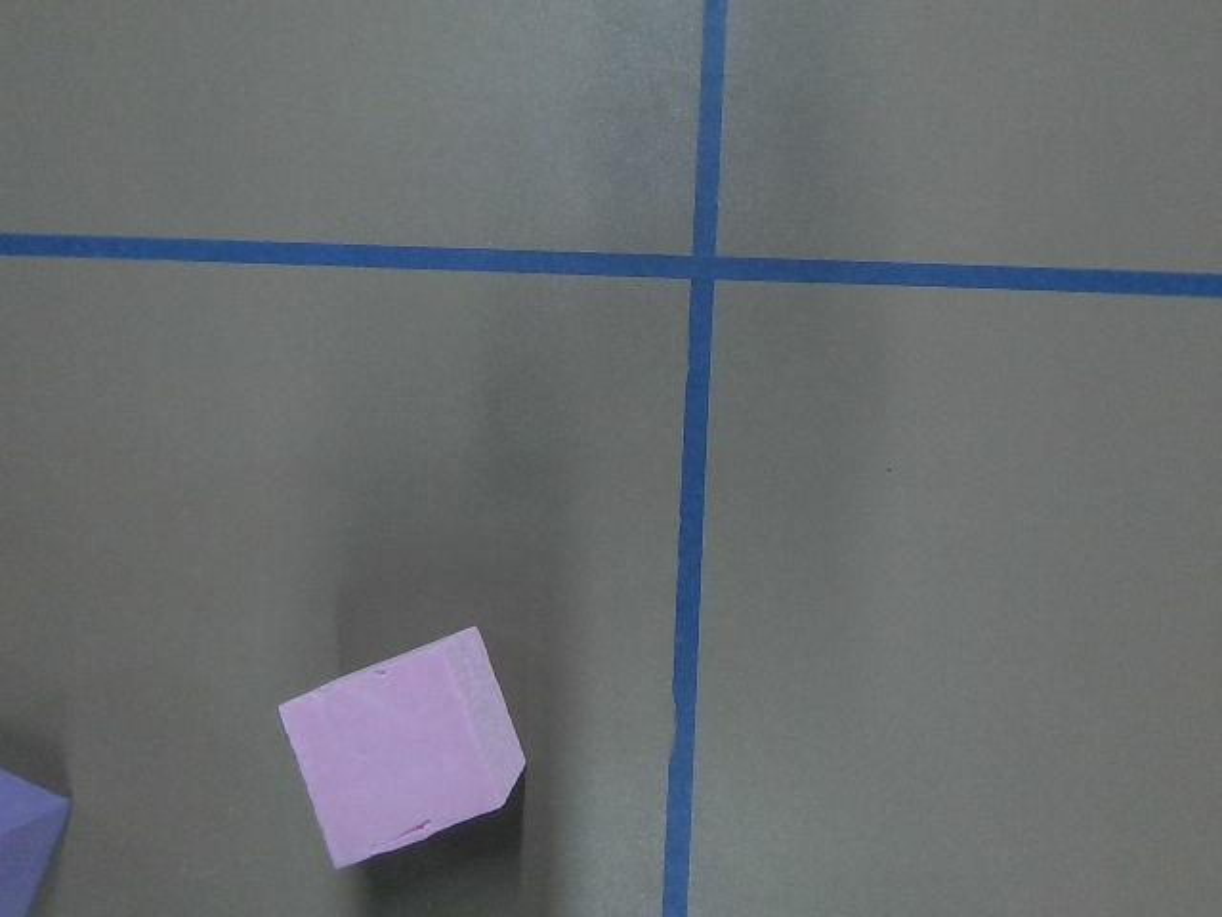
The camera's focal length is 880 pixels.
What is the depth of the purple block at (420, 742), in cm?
32.1
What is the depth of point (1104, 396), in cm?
36.8
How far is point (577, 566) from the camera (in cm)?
37.1
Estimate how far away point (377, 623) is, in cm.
37.2
